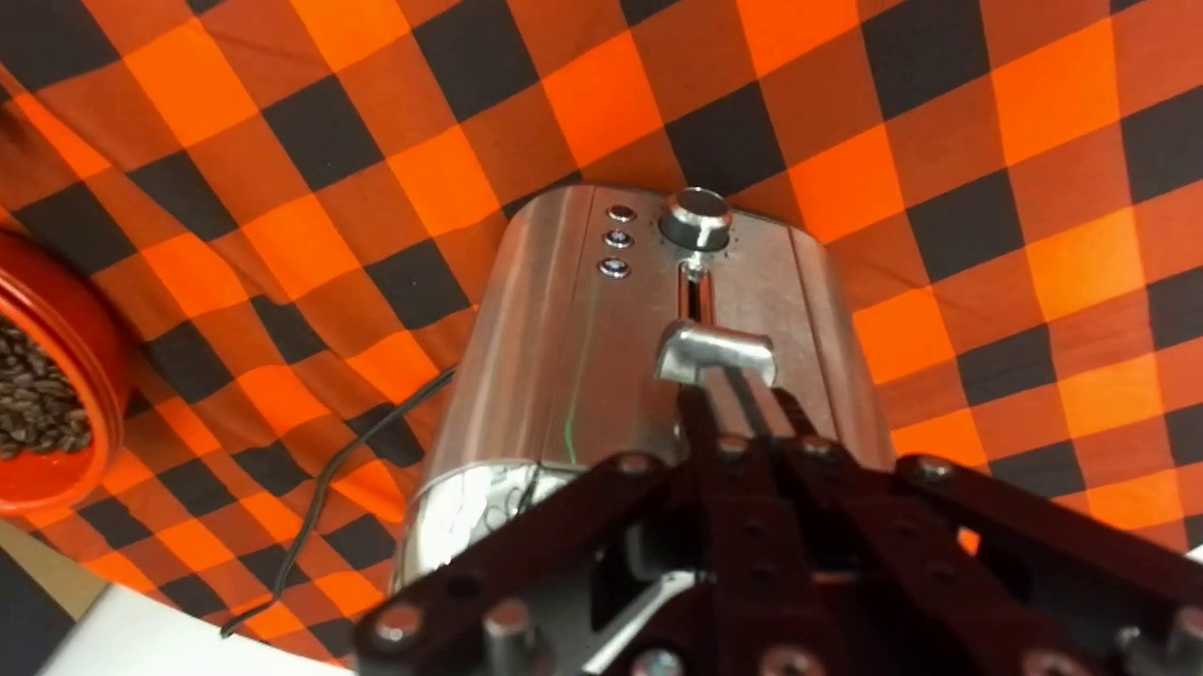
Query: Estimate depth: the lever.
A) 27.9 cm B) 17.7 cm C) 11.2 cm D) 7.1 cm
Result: B
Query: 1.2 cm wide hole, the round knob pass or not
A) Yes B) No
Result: B
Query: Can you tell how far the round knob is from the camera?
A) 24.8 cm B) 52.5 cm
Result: A
